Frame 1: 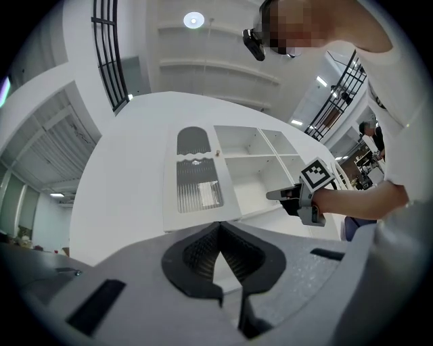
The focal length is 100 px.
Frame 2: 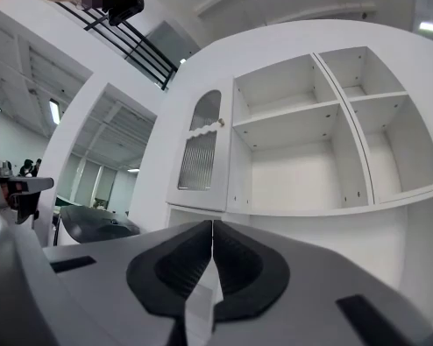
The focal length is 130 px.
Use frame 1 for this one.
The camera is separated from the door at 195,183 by 44 centimetres.
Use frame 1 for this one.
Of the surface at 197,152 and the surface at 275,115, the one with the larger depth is the surface at 275,115.
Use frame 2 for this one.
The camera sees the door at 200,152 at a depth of 54 centimetres.
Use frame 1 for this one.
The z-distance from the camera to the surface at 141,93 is 335 centimetres.
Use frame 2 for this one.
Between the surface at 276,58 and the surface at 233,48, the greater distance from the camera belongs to the surface at 233,48.
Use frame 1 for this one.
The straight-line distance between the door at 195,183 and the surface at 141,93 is 580 centimetres.
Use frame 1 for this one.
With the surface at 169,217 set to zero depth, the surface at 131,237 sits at 10 centimetres.
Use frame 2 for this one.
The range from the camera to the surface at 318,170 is 48 centimetres.
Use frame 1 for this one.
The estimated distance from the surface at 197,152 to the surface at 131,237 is 66 centimetres.
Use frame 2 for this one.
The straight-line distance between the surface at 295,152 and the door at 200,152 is 43 centimetres.
